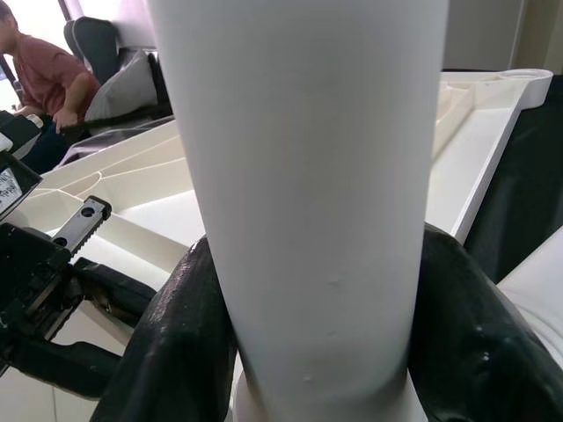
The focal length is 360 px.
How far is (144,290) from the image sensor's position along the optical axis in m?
0.163

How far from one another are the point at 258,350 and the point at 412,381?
0.030m

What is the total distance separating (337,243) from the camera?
0.052m

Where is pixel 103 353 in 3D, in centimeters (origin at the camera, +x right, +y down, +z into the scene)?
(-7.7, 6.3, 14.8)

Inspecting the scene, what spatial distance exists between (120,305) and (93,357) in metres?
0.023

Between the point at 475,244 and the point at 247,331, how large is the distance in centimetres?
18.2

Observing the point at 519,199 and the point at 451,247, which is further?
the point at 519,199

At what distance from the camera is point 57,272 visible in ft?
0.489

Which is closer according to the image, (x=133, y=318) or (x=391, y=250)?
(x=391, y=250)

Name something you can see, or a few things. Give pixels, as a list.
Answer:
- leg (309,176)

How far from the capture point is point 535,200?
0.759 ft

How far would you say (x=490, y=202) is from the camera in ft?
0.776

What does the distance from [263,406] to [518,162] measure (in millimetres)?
302

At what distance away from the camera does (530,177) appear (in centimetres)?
26.1

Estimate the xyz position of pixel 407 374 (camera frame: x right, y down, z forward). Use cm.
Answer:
(2.4, 3.2, 6.7)

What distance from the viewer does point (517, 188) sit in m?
0.249

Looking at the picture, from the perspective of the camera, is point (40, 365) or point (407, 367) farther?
point (40, 365)

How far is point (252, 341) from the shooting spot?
0.061 metres
